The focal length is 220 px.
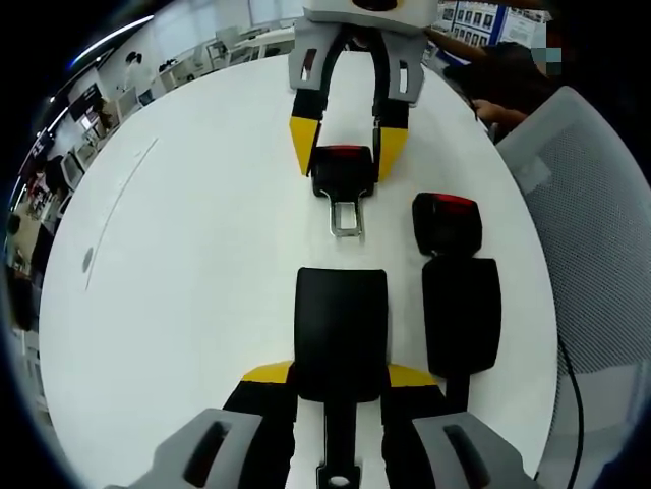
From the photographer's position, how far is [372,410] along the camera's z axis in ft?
0.388

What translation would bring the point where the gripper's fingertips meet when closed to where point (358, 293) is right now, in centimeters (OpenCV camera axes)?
(1.0, -4.1, -0.3)

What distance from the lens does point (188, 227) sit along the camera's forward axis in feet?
0.558

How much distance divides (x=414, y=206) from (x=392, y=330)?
93mm

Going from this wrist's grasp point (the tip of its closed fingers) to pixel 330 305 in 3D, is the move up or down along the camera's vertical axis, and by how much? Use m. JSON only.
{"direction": "up", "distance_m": 0.035}

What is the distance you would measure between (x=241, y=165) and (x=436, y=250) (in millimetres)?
201

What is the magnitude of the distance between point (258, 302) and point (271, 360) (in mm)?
42

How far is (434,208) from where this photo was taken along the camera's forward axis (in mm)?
140

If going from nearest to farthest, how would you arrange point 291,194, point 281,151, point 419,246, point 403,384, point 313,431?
point 403,384
point 313,431
point 419,246
point 291,194
point 281,151

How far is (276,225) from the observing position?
16.9 cm

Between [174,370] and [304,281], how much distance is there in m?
0.138

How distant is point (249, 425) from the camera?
0.050 m

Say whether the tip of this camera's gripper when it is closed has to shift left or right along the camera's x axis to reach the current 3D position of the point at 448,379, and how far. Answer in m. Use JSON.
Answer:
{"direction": "right", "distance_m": 0.073}

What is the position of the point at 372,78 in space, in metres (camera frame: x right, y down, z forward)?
(0.071, -0.329, 0.288)

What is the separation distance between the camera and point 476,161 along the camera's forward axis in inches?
8.08

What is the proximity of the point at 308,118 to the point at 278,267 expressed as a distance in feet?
0.376

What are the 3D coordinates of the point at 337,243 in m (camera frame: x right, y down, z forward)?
(0.003, -0.012, 0.163)

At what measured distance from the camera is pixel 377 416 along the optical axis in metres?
0.117

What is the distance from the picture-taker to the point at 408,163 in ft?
0.645

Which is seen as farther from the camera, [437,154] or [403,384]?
[437,154]

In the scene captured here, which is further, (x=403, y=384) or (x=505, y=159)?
(x=505, y=159)

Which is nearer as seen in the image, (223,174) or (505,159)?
(223,174)

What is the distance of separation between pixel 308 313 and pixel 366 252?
0.236 ft

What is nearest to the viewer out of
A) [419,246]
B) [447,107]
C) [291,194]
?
[419,246]

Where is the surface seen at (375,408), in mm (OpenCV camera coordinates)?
(28, 100, 119)

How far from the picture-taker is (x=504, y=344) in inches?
5.13

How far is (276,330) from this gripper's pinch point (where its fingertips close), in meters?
0.050
